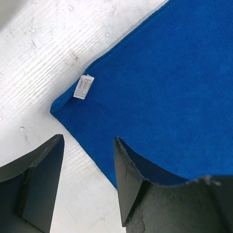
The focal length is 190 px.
Tell me how wide the white tag @ (85, 87) is. In millimeters, please. -> 14
depth of the white tag @ (85, 87)
In millimeters, please. -> 204
Okay, and how long is the white tag @ (85, 87) (millimeters)? -> 28
